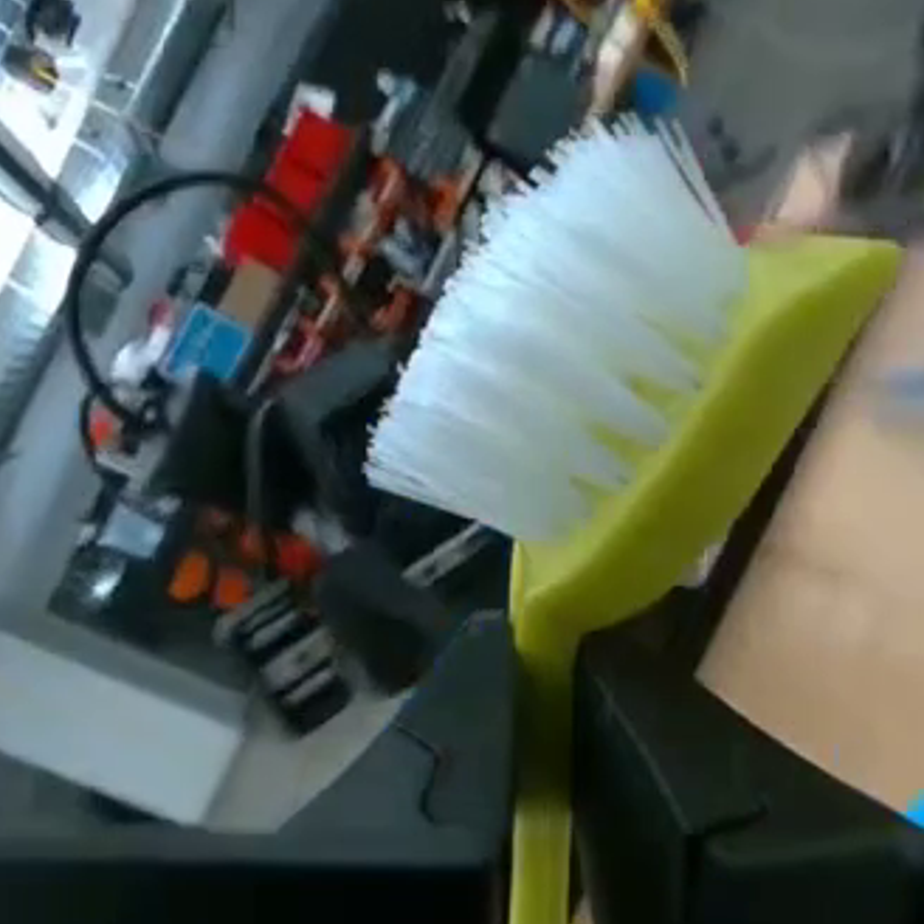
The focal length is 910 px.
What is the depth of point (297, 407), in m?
0.370
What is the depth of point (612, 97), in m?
2.116
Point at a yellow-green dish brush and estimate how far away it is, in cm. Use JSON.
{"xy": [632, 347], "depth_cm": 9.1}
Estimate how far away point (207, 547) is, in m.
2.559
